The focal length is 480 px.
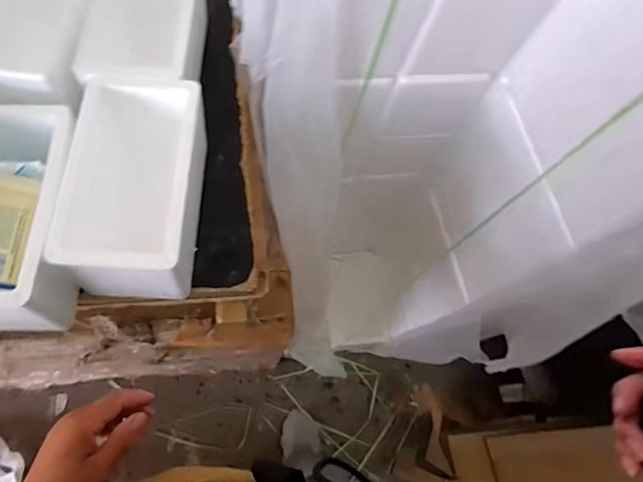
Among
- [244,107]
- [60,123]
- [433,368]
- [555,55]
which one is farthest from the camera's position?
[433,368]

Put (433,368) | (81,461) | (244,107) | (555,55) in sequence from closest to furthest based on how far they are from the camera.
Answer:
(81,461) → (555,55) → (244,107) → (433,368)

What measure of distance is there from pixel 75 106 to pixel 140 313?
0.35 metres

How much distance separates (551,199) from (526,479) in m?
0.79

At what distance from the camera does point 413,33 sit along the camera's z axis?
2.022 ft

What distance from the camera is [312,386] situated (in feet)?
4.61

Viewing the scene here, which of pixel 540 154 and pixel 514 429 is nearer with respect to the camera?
pixel 540 154

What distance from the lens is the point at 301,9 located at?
480 millimetres

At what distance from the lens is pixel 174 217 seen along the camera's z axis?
52.7 centimetres

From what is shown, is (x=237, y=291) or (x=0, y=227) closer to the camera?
(x=0, y=227)

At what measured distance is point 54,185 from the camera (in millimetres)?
513

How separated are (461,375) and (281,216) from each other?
2.925 feet

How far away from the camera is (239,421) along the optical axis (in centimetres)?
134.8

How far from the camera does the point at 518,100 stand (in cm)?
69.2

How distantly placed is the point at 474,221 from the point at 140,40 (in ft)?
2.09

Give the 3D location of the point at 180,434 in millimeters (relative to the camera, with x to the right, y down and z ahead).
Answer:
(-389, 521, 1313)

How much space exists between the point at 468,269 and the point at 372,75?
39.9 centimetres

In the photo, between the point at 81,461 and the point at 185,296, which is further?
the point at 185,296

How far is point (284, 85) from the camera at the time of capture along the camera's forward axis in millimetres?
553

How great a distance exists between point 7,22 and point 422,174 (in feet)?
2.57

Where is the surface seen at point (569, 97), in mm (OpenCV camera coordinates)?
(292, -175, 607)

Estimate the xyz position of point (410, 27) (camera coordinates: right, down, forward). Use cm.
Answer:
(10.8, -26.9, 60.1)

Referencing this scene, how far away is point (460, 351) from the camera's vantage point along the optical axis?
947mm
